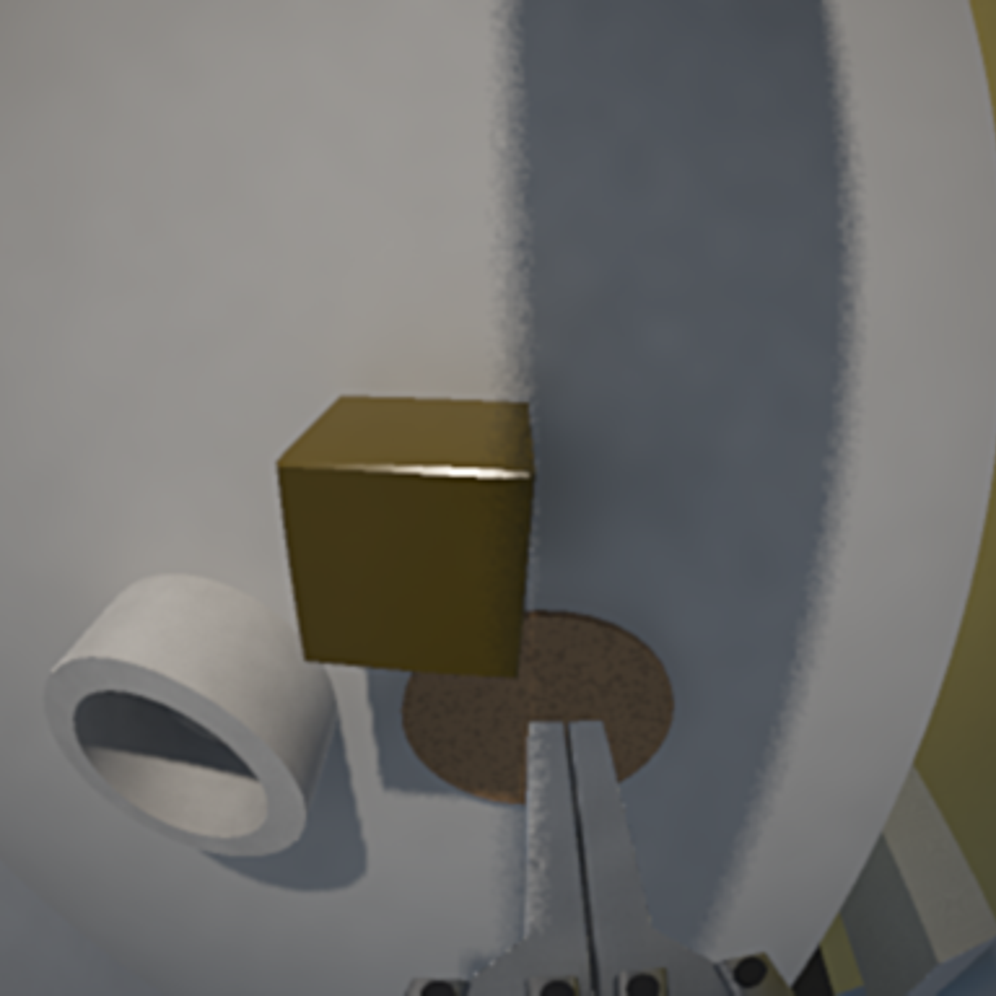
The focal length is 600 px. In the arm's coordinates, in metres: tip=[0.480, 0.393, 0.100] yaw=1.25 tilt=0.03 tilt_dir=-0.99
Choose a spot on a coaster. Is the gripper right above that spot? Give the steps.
Coaster: pixel (551, 688)
Where the gripper would land: (546, 551)
Error right in the image ≈ 0.004 m
Error up in the image ≈ -0.052 m
Image right, in the arm's axes = (cos(yaw), sin(yaw)) = (cos(1.25), sin(1.25)) = (0.315, 0.949)
Image up, in the arm's axes = (-sin(yaw), cos(yaw)) = (-0.949, 0.315)
Move = error right × image right + error up × image up = 0.004 × (0.315, 0.949) + (-0.052) × (-0.949, 0.315) = (0.051, -0.013) m
Target = tip + move = (0.480, 0.393) + (0.051, -0.013) = (0.531, 0.380) m
Distance to move = √(0.051² + (-0.013)²) = 0.053 m
Lined up (within 0.02 m)? 0.053 ≥ 0.02, so no
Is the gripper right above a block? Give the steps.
Block: pixel (411, 533)
Where the gripper would land: (546, 551)
Error right in the image ≈ -0.030 m
Error up in the image ≈ 0.034 m
Image right, in the arm's axes = (cos(yaw), sin(yaw)) = (cos(1.25), sin(1.25)) = (0.315, 0.949)
Image up, in the arm's axes = (-sin(yaw), cos(yaw)) = (-0.949, 0.315)
Move = error right × image right + error up × image up = -0.030 × (0.315, 0.949) + 0.034 × (-0.949, 0.315) = (-0.042, -0.018) m
Target = tip + move = (0.480, 0.393) + (-0.042, -0.018) = (0.438, 0.375) m
Distance to move = √((-0.042)² + (-0.018)²) = 0.046 m
Lined up (within 0.02 m)? 0.046 ≥ 0.02, so no
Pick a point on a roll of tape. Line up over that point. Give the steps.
Roll of tape: pixel (213, 680)
Where the gripper would land: (546, 551)
Error right in the image ≈ -0.096 m
Error up in the image ≈ -0.022 m
Image right, in the arm's axes = (cos(yaw), sin(yaw)) = (cos(1.25), sin(1.25)) = (0.315, 0.949)
Image up, in the arm's axes = (-sin(yaw), cos(yaw)) = (-0.949, 0.315)
Move = error right × image right + error up × image up = -0.096 × (0.315, 0.949) + (-0.022) × (-0.949, 0.315) = (-0.009, -0.098) m
Target = tip + move = (0.480, 0.393) + (-0.009, -0.098) = (0.471, 0.295) m
Distance to move = √((-0.009)² + (-0.098)²) = 0.098 m
Lined up before moving (within 0.02 m)? 0.098 ≥ 0.02, so no
